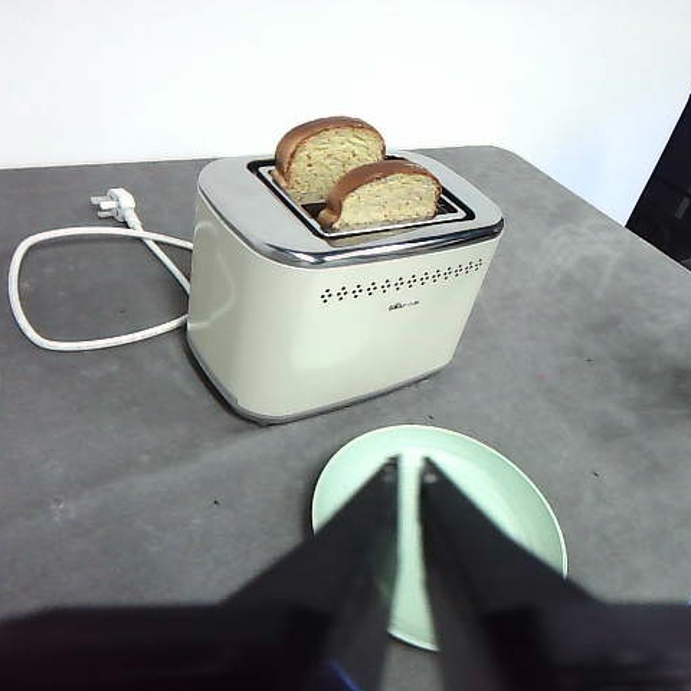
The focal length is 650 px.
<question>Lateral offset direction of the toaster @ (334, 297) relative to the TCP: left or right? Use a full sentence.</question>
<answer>To grasp the toaster @ (334, 297), the jaws have to slide left.</answer>
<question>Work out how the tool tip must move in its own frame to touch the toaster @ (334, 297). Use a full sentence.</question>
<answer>The hand-frame displacement from the fingertips to the toaster @ (334, 297) is 5.5 cm to the left, 6.2 cm down and 34.7 cm forward.</answer>
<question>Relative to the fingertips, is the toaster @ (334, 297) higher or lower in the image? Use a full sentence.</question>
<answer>The toaster @ (334, 297) is higher in the image.</answer>
